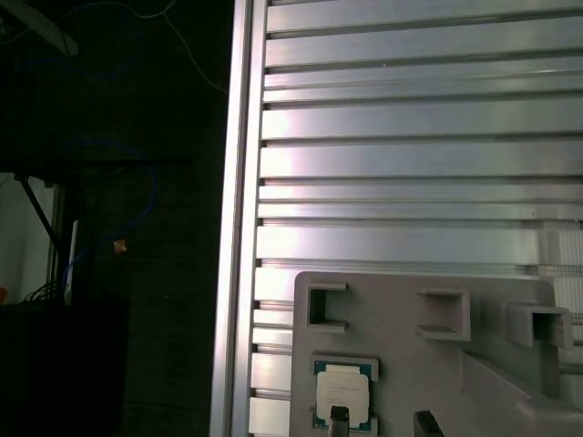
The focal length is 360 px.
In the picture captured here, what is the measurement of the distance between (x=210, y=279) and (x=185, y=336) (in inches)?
8.68

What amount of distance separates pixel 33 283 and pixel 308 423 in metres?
1.270

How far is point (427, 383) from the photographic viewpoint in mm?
323

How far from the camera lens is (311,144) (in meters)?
0.340

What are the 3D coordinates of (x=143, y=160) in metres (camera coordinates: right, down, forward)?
(-0.545, -0.232, 1.321)

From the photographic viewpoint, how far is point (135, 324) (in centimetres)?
128.0

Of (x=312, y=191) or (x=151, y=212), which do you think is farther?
(x=151, y=212)

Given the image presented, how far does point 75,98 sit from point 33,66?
0.755 feet

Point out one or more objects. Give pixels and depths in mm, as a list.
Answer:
- cpu [342,393]: 319 mm

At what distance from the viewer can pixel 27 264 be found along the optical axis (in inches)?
48.06

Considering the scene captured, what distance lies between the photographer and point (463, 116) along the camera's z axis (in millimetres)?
333

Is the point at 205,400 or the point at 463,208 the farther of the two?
the point at 205,400

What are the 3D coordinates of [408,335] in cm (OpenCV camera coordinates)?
(10.5, 10.1, 32.4)

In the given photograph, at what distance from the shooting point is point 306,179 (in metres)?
0.338

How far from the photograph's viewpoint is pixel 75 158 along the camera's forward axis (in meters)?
1.372

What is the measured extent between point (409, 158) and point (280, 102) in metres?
0.133

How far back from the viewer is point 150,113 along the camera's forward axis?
4.447 ft

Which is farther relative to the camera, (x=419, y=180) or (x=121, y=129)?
(x=121, y=129)
